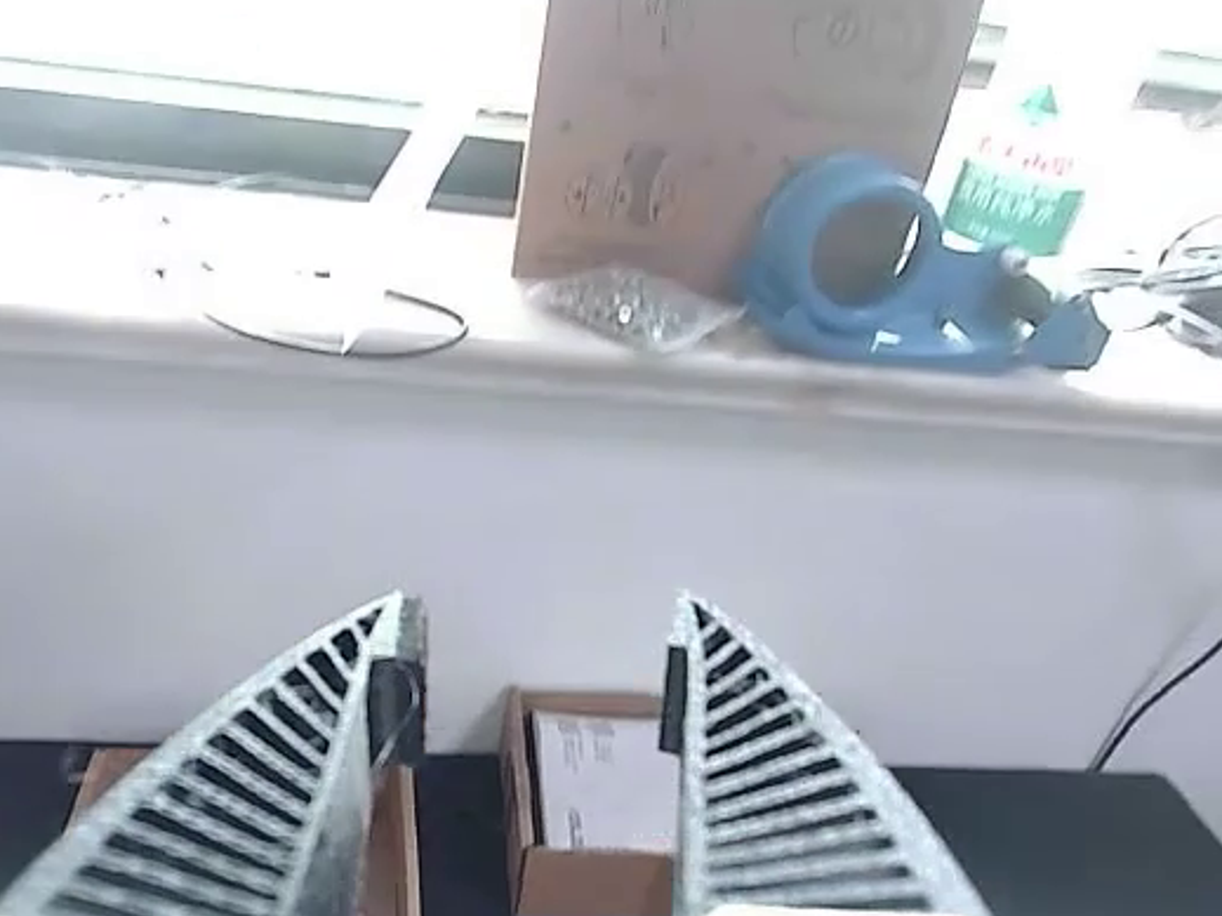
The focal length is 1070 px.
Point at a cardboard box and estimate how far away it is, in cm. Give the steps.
Pixel: (726, 48)
Opposite edges: (539, 73), (950, 108)
Size in the image = sqrt((950 - 539)**2 + (108 - 73)**2) = 412 px
Real size ~ 17.6 cm
Distance = focal length * real size / size in the image = 1070 * 17.6 / 412 = 45.7 cm
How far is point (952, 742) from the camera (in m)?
0.608
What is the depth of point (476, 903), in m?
0.509
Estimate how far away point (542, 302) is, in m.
0.483
